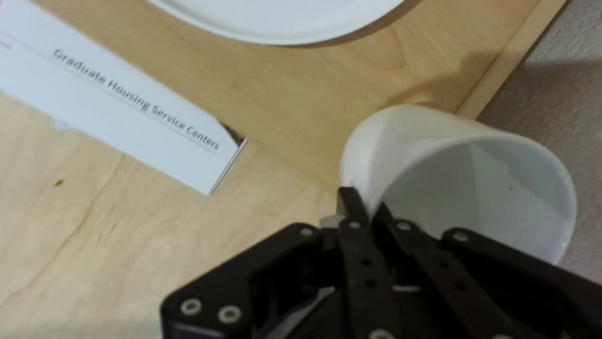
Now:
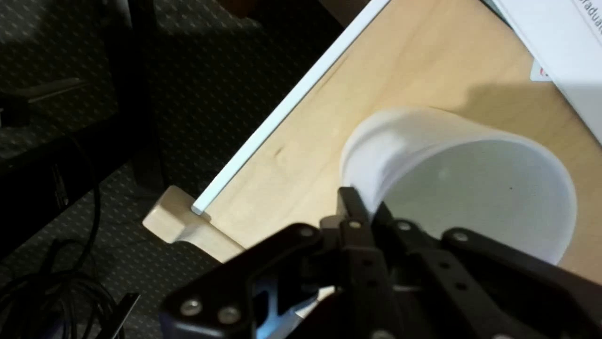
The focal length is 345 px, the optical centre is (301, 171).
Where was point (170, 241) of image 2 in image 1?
out of view
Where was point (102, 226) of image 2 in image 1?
out of view
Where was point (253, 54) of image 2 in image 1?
hidden
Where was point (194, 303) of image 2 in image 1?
on the gripper
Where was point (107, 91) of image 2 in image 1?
out of view
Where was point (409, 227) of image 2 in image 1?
on the gripper
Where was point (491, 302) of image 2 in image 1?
on the gripper
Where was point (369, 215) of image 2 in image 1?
on the gripper
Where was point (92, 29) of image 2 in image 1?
out of view
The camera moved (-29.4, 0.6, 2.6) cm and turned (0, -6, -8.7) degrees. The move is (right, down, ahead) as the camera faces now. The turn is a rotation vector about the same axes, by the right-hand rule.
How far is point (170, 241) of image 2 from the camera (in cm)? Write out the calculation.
Same point in image 1: out of view, so can't triangulate
Depth ≈ 23.0 cm
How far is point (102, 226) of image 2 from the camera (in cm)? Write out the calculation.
Same point in image 1: out of view, so can't triangulate
Depth ≈ 100.1 cm
